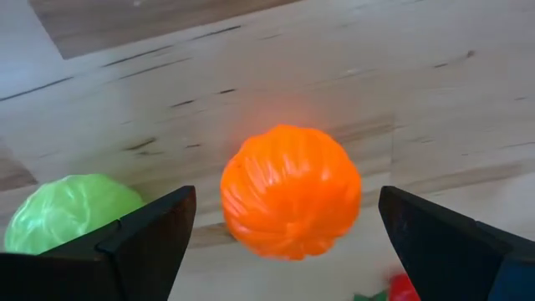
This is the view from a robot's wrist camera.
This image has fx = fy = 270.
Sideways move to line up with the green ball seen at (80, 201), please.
0.072 metres to the left
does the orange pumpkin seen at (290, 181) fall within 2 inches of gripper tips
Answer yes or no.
yes
